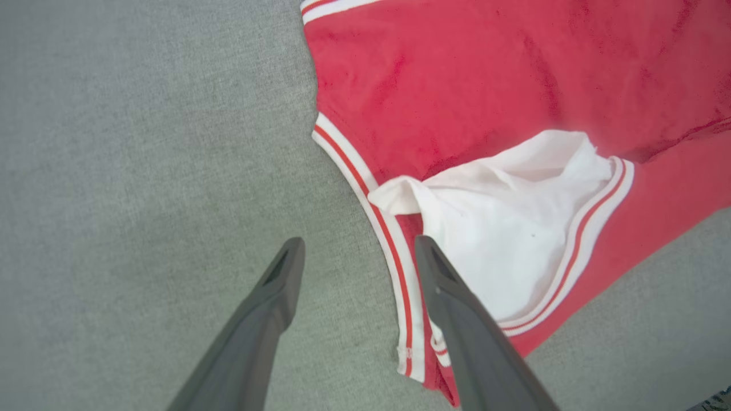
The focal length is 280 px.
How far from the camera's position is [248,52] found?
0.688ft

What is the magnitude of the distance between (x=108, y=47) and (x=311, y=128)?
0.186 m

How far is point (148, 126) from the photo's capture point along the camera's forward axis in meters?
0.206

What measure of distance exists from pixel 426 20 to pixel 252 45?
131 millimetres

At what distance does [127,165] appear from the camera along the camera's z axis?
20.2 cm

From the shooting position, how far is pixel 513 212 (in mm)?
182

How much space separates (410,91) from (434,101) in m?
0.019

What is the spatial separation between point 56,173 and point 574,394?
41.5cm

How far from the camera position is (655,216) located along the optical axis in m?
0.187

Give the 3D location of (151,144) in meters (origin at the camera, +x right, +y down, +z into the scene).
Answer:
(-0.158, -0.039, 0.204)

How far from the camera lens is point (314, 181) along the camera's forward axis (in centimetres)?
19.5

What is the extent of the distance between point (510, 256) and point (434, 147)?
0.088m

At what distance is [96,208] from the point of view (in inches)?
7.81

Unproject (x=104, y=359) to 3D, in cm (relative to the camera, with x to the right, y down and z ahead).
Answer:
(-18.0, 11.3, 18.4)

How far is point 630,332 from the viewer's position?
0.621ft

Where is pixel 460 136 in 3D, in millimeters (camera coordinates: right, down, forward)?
(66, -42, 194)

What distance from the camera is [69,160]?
0.671 ft

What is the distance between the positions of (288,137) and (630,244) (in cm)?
25.1
